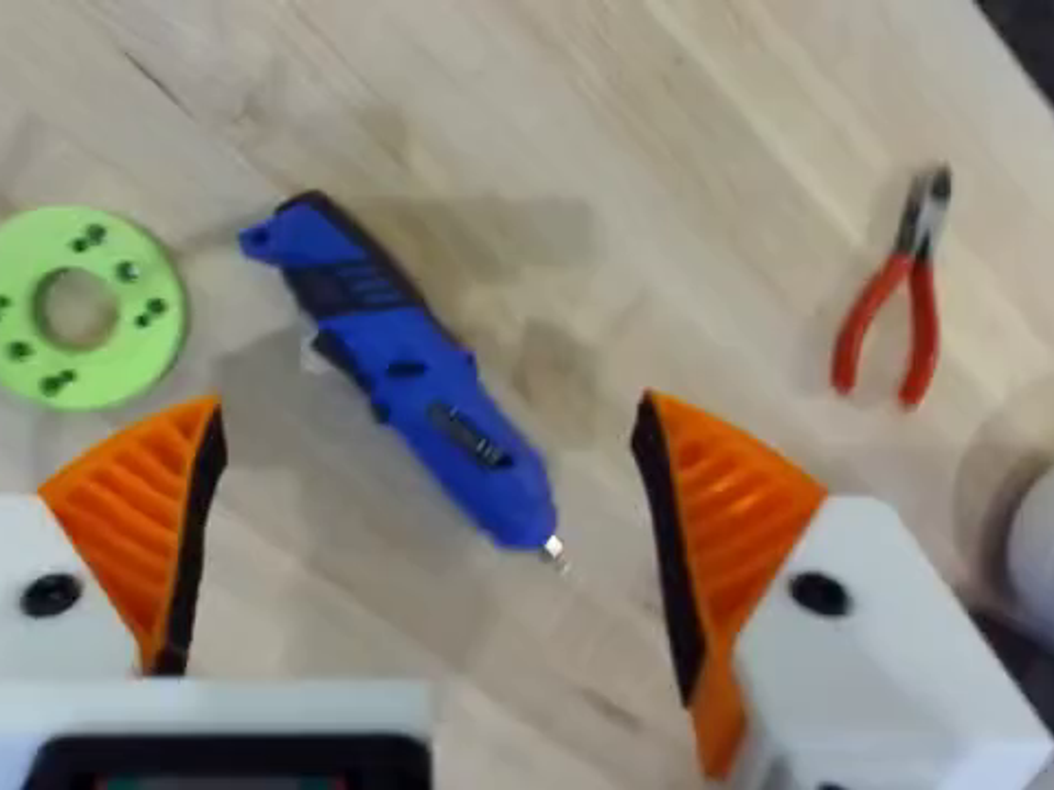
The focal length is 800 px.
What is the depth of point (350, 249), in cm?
35.1
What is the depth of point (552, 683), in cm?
45.0
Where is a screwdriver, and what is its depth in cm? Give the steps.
Pixel: (405, 396)
Edges: (273, 213), (556, 543)
Span in pixels = √((556 - 273)² + (543 - 213)²) = 435 px
Actual span ≈ 20.6 cm
Distance = focal length × actual span / span in pixels = 800 × 20.6 / 435 = 37.9 cm
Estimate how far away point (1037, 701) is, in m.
0.445
